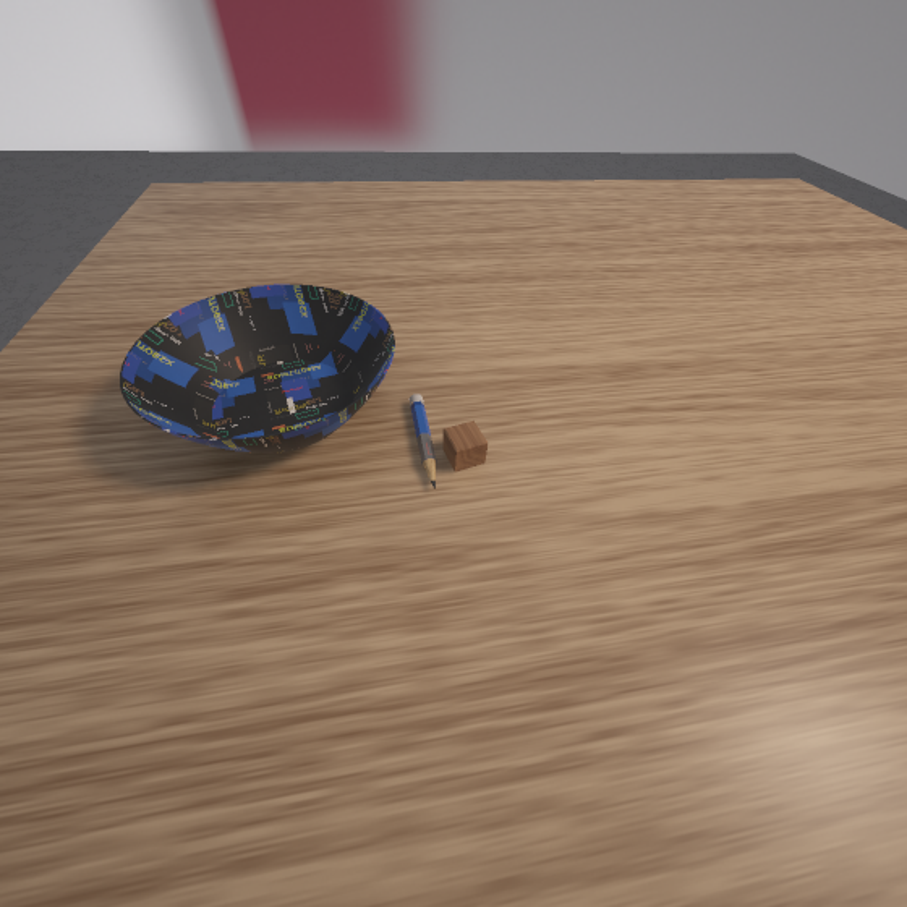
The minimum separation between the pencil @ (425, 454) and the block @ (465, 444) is 7 millimetres.
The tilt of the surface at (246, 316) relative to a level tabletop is 57 degrees.
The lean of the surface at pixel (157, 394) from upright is 34 degrees.
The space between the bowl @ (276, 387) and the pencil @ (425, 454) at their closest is 30 millimetres.
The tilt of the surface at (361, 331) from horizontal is 56 degrees.
